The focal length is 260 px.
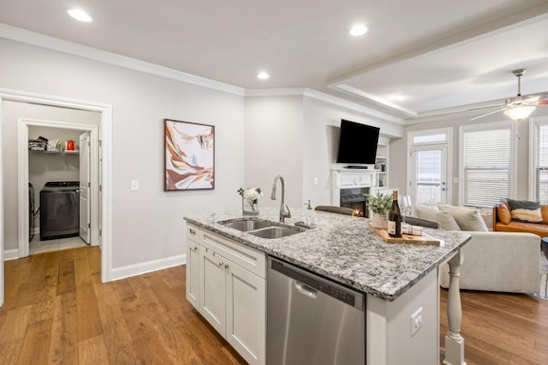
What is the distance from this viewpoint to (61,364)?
1.81 meters

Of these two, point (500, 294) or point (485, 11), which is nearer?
point (485, 11)

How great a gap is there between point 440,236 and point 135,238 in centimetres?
328

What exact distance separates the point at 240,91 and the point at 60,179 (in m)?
4.21

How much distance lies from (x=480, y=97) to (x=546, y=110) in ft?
3.94

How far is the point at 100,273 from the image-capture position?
333 cm

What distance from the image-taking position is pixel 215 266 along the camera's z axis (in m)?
2.03

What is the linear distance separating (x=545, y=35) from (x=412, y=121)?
4.06 metres

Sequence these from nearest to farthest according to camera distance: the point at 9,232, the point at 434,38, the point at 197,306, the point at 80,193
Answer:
the point at 197,306 → the point at 434,38 → the point at 9,232 → the point at 80,193

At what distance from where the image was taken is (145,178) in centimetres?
339

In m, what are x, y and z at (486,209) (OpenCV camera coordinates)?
(4.33, 0.54, 5.42)

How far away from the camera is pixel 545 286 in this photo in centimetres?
297

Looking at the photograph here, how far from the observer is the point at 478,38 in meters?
2.61

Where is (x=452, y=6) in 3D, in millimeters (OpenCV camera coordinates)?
(1516, -1504, 2227)

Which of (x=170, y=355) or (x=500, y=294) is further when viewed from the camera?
(x=500, y=294)

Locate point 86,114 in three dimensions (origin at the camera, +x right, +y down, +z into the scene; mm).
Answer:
(-3229, -1184, 4513)

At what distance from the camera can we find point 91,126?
4320 mm

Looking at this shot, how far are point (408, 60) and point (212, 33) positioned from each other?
7.47 ft

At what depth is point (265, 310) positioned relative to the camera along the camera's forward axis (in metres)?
1.55

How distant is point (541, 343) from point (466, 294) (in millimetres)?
797

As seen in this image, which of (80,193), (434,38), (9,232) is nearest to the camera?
(434,38)

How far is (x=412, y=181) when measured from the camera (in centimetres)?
666

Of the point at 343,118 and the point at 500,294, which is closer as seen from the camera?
the point at 500,294
